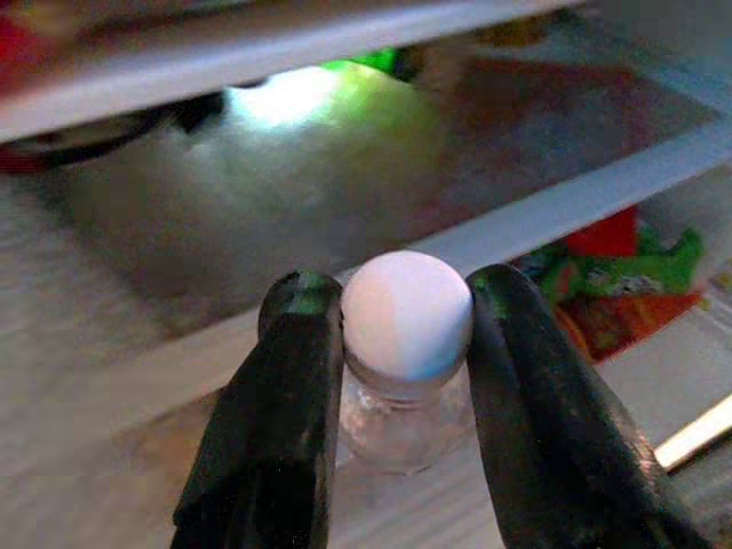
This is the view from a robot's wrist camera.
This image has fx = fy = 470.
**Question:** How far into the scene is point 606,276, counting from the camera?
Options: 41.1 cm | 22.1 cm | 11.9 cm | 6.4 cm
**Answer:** 41.1 cm

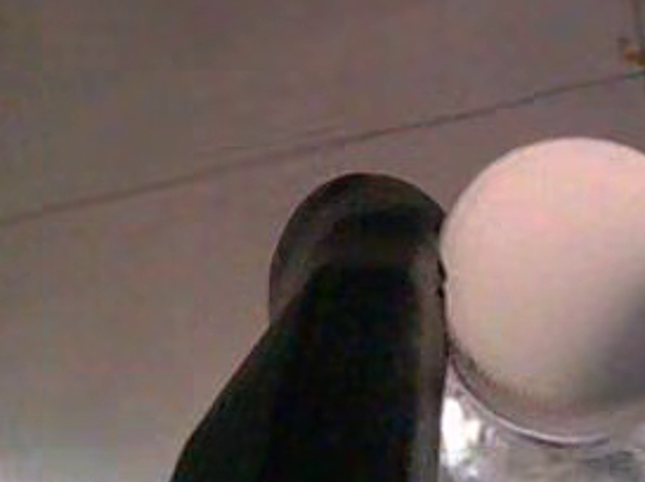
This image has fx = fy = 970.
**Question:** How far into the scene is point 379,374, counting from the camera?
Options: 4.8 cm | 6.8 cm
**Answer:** 6.8 cm

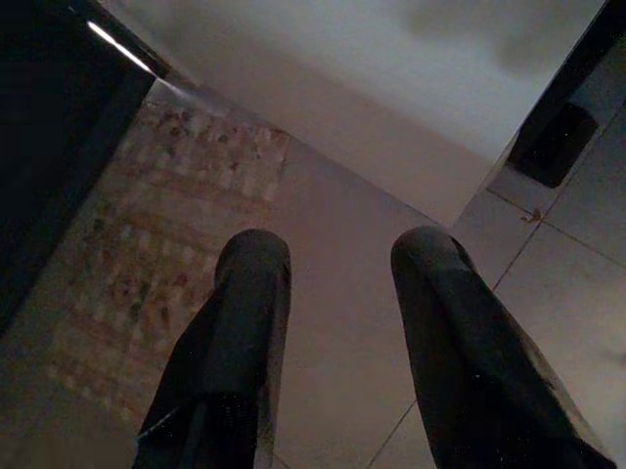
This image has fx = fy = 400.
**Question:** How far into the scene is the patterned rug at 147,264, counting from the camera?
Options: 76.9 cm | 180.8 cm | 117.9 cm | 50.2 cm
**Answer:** 76.9 cm

